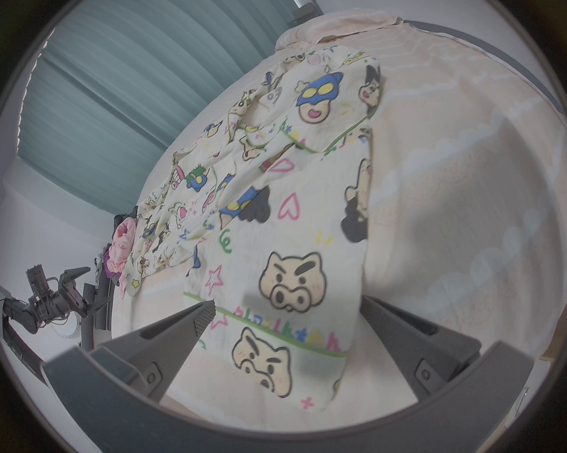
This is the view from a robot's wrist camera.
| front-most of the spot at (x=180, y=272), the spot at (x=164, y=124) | the spot at (x=180, y=272) |
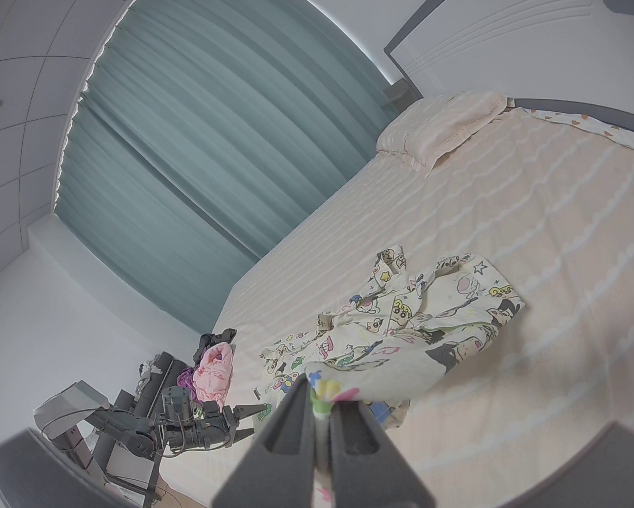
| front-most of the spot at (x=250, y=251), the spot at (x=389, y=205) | the spot at (x=389, y=205) |
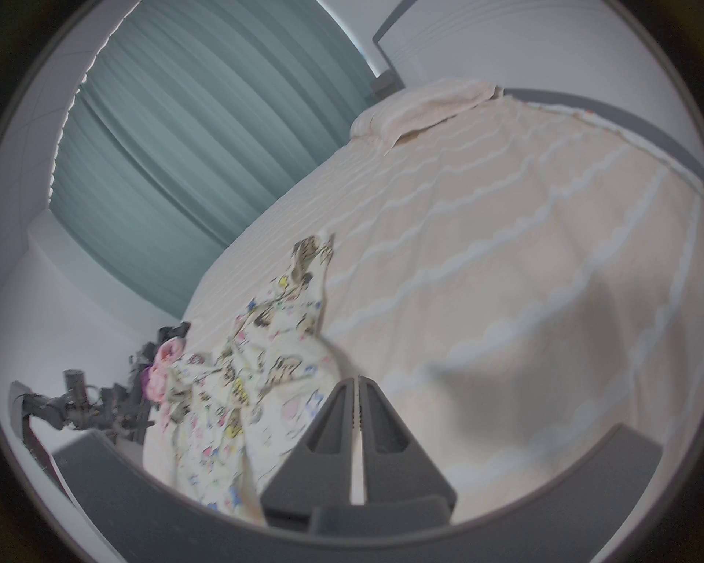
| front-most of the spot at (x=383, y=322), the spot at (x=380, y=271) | the spot at (x=383, y=322) |
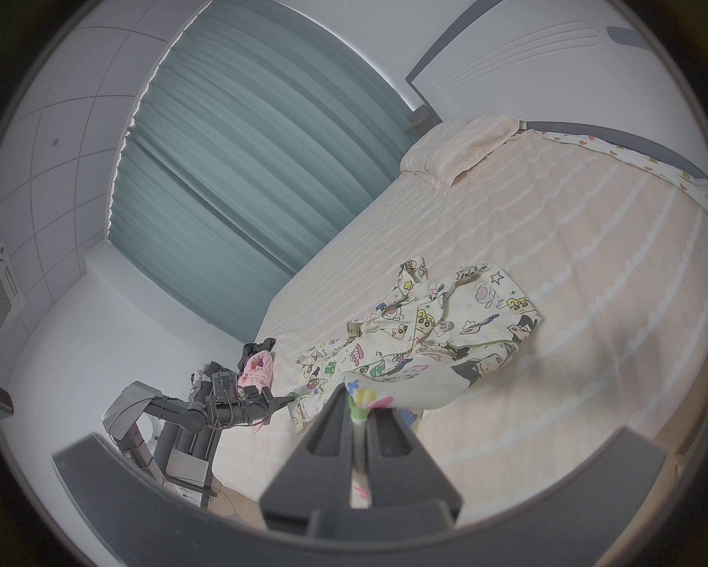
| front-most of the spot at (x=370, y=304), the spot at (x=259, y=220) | the spot at (x=370, y=304) |
